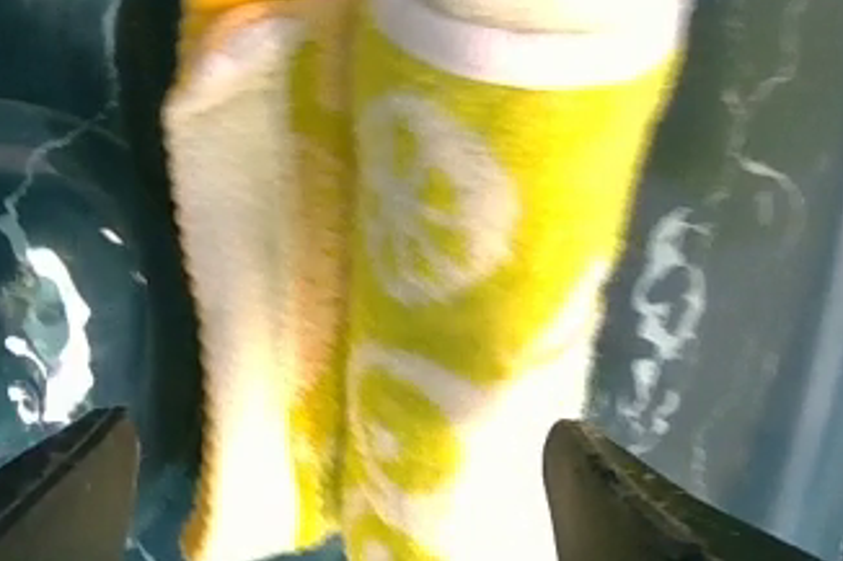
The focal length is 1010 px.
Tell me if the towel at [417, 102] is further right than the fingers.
yep
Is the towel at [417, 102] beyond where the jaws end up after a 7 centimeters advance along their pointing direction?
nope
